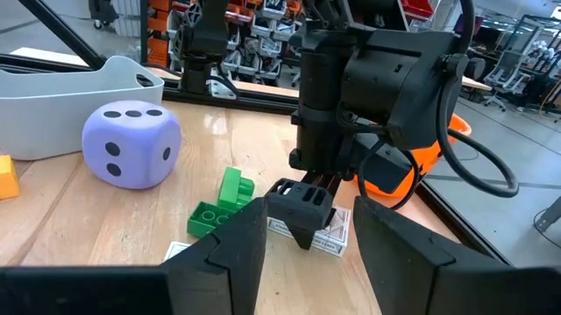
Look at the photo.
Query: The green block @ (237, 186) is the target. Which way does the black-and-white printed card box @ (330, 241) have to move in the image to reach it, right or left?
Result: left
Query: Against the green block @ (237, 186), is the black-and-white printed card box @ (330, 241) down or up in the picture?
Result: down
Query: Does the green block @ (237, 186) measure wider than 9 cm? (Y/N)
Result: N
